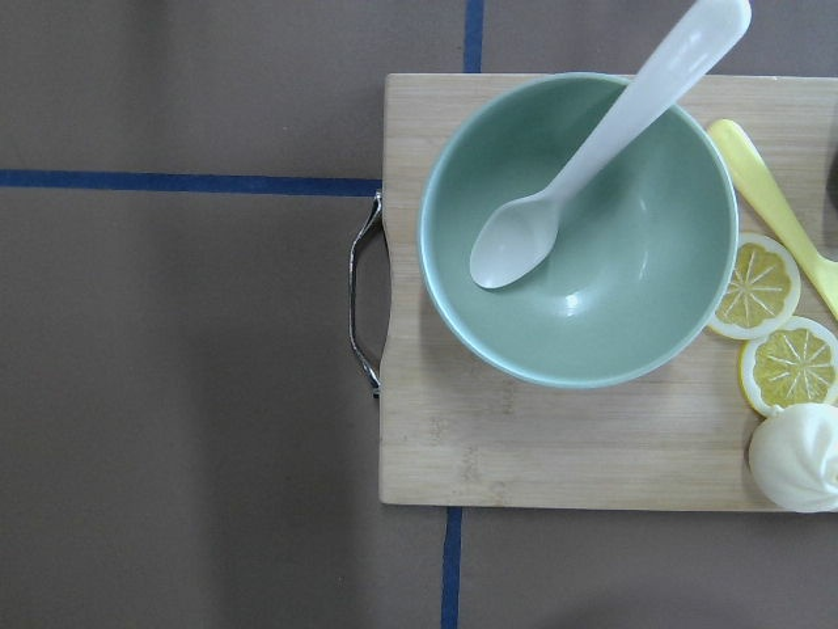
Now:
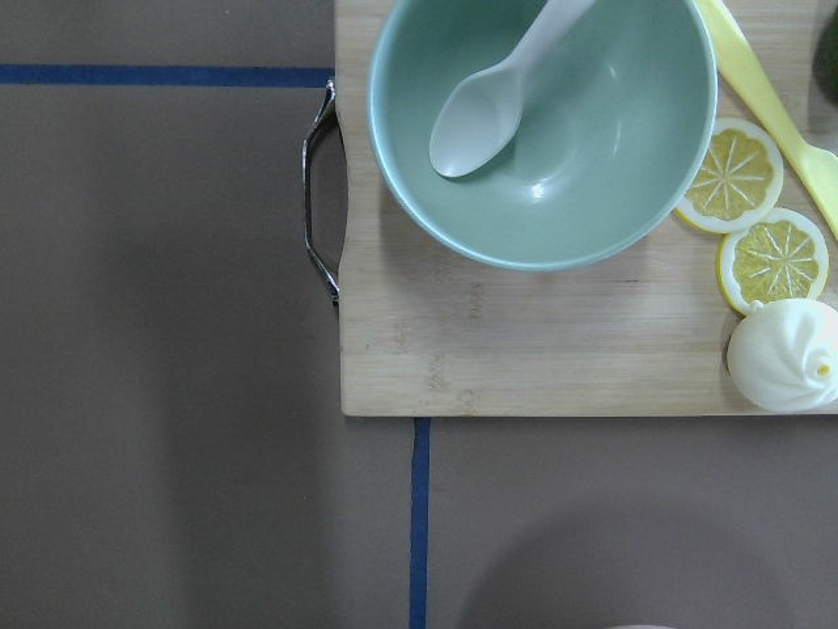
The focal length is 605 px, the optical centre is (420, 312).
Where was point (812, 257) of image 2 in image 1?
[829, 363]
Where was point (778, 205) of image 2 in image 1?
[796, 313]
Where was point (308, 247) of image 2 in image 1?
[352, 342]
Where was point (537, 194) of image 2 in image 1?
[568, 308]
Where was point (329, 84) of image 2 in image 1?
[376, 196]
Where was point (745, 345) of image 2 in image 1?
[766, 448]
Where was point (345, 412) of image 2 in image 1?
[382, 499]
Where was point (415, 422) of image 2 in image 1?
[448, 511]
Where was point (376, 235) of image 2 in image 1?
[416, 334]
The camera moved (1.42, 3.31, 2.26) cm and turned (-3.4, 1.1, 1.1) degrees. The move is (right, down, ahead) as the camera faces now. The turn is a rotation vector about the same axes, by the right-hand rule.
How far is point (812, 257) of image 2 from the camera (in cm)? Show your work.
In image 1: (829, 363)
Lens distortion: small
With the camera's turn undone = (829, 363) rotated by (3.4, -1.1, -1.1) degrees = (812, 319)
Disparity in y = 319 - 257 = 62 px
Pixels from centre = 319 - 312 = 7 px
Depth = (focal length * move down - pixels from centre * move ahead) / disparity = (605 * 3.31 - 7 * 2.26) / 62 = (2002.55 - 15.82) / 62 = 1986.73 / 62 = 32.0 cm
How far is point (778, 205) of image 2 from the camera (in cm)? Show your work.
In image 1: (796, 313)
Lens distortion: small
With the camera's turn undone = (796, 313) rotated by (3.4, -1.1, -1.1) degrees = (780, 270)
Disparity in y = 270 - 205 = 65 px
Pixels from centre = 270 - 312 = -42 px
Depth = (focal length * move down - pixels from centre * move ahead) / disparity = (605 * 3.31 - (-42) * 2.26) / 65 = (2002.55 - (-94.92)) / 65 = 2097.47 / 65 = 32.3 cm
